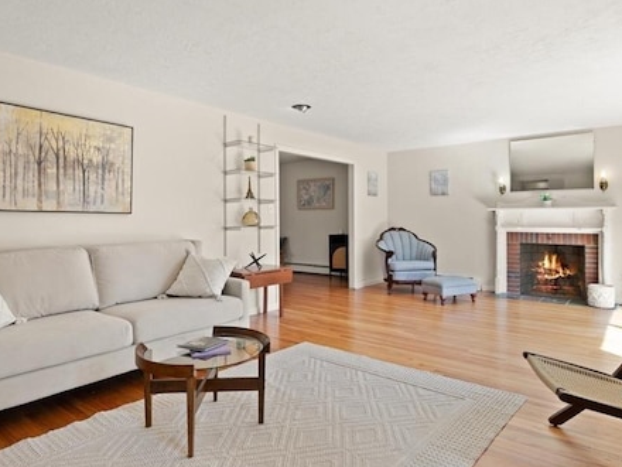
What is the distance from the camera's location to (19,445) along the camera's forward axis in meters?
2.07

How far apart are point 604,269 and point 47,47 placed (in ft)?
21.4

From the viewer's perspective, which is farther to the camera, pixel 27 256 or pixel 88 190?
pixel 88 190

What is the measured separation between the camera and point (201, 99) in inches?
165

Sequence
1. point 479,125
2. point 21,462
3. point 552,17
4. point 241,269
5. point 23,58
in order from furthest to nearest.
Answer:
point 479,125 → point 241,269 → point 23,58 → point 552,17 → point 21,462

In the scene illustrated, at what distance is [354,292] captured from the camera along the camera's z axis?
21.2ft

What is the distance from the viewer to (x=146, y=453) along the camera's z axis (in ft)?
6.56

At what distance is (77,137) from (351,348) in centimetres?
287

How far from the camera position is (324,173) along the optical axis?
820cm

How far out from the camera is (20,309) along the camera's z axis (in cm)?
269

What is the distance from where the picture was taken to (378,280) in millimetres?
7386

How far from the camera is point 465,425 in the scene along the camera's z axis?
91.2 inches

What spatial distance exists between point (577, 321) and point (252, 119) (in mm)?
4252

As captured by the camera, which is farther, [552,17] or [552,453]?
[552,17]

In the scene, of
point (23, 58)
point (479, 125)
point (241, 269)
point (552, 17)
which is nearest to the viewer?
point (552, 17)

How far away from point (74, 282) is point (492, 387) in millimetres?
2985

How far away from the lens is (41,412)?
2.47m

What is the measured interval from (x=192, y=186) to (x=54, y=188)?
4.40 feet

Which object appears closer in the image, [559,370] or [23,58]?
[559,370]

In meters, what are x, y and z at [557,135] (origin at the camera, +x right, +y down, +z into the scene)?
(3.44, -1.38, 5.87)

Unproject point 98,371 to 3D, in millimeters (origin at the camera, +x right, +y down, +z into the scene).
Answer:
(-1326, 853, 2608)

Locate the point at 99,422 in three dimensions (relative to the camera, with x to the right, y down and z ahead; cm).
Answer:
(-116, 103, 230)

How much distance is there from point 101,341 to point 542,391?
111 inches
